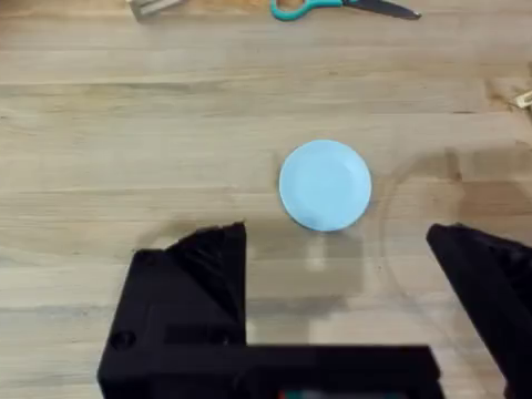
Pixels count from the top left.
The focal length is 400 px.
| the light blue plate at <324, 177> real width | 11.3 cm |
